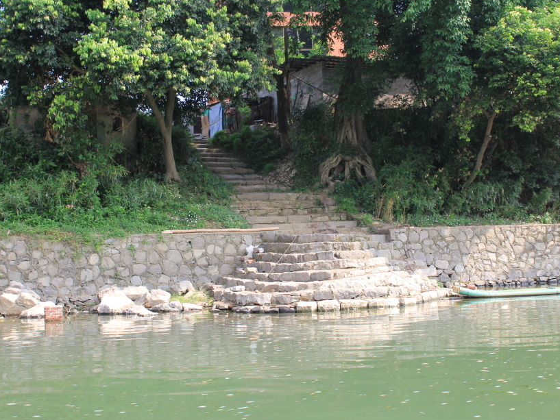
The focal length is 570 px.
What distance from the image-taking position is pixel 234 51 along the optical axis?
1289cm

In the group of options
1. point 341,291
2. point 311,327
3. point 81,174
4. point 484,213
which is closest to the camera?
point 311,327

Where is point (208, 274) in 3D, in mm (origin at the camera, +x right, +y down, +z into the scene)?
(-1524, 1380, 12297)

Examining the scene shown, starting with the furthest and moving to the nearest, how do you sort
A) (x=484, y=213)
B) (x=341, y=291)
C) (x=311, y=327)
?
1. (x=484, y=213)
2. (x=341, y=291)
3. (x=311, y=327)

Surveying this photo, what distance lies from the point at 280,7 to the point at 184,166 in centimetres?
520

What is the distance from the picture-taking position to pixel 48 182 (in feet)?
40.6

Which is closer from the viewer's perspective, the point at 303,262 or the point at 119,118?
the point at 303,262

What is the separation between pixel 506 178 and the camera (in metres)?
16.3

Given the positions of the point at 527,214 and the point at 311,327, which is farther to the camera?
the point at 527,214

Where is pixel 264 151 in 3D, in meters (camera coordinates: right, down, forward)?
(-0.53, -1.98, 19.28)

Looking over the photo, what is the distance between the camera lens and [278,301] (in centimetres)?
1043

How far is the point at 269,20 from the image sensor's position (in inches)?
571

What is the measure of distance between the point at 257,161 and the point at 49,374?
532 inches

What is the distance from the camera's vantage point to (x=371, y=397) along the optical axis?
4.82 metres

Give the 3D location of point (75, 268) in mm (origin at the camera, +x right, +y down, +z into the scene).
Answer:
(-4108, 1170, 11594)

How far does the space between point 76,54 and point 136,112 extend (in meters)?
2.61

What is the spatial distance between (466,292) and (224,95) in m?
6.95

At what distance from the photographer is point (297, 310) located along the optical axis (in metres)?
10.2

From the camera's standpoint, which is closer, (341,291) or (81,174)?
(341,291)

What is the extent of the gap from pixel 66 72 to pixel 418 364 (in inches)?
445

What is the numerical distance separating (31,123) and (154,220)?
5253 mm

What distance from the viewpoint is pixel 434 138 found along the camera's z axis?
1722cm

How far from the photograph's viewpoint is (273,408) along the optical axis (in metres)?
4.64
